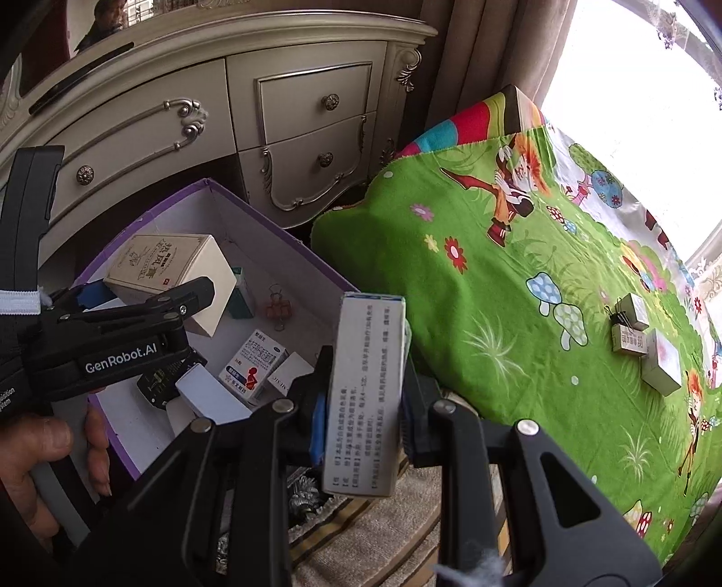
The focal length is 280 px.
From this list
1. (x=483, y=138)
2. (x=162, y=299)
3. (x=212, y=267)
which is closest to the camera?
(x=162, y=299)

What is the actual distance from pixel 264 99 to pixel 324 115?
0.112m

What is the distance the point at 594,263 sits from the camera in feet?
1.008

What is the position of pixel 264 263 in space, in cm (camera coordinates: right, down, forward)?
(-12.7, -2.1, 33.2)

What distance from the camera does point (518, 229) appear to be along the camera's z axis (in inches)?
12.31

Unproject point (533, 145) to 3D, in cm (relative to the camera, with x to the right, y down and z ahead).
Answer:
(29.4, -23.6, 38.0)

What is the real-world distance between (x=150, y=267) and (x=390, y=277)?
0.186 meters

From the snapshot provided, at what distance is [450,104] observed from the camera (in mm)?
446

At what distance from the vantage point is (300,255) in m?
0.250

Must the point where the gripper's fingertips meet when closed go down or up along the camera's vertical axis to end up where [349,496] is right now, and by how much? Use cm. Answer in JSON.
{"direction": "down", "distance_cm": 2.8}

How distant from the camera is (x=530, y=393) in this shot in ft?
0.627

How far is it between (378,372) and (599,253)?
17.61 inches

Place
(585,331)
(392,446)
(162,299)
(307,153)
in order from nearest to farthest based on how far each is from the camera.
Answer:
1. (392,446)
2. (162,299)
3. (585,331)
4. (307,153)

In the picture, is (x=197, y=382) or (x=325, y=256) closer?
(x=197, y=382)

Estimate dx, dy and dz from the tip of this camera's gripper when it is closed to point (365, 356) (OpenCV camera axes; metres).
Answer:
(-0.001, -0.011, -0.039)

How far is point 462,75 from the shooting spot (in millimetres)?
389

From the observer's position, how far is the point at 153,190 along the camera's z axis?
30.4 centimetres

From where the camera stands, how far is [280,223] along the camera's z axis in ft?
1.610

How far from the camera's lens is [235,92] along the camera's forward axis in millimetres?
270

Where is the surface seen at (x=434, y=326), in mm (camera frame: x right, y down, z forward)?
(55, 37, 216)

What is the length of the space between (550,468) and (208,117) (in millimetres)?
431

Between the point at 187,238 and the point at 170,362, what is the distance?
9.8cm

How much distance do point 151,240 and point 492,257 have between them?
1.021 feet

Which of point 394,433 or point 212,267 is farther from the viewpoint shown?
point 212,267

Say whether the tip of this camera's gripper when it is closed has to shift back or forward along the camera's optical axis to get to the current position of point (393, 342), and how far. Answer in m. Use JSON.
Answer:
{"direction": "back", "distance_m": 0.037}

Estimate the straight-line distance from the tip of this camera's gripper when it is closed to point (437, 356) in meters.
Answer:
0.098

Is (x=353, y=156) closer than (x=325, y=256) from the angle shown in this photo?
No
